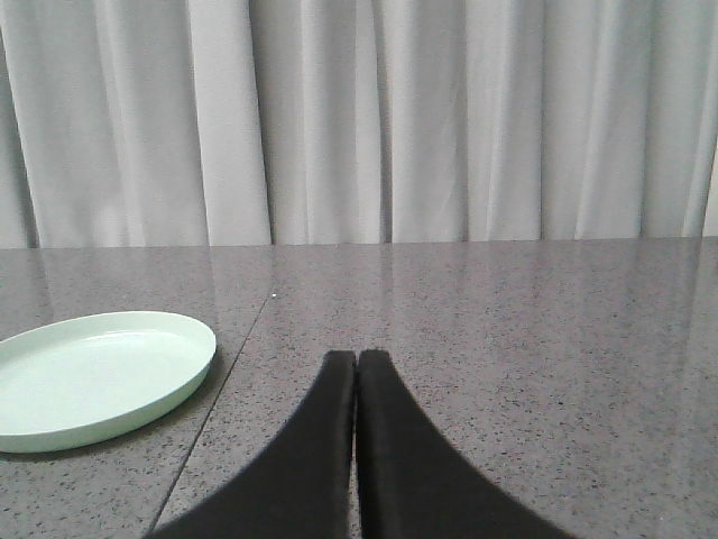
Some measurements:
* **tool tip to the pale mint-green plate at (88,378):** 38 centimetres
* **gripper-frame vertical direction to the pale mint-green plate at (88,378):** down
